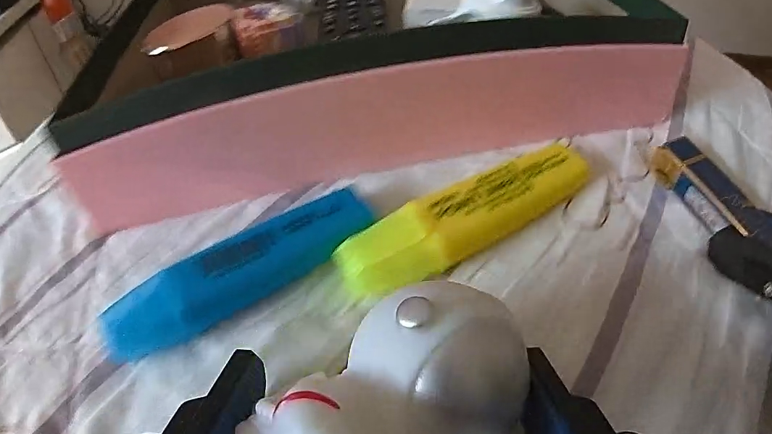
Quick check: the yellow highlighter at 444,226 wider than 0.4 inches? Reply YES or NO. Answer: YES
Find the depth of the black remote at 351,7. Answer in inches. Round it. Answer: 10 inches
Please compute the straight-line distance between the black remote at 351,7 and the yellow highlighter at 444,226. Answer in inches. Round it. Answer: 7 inches
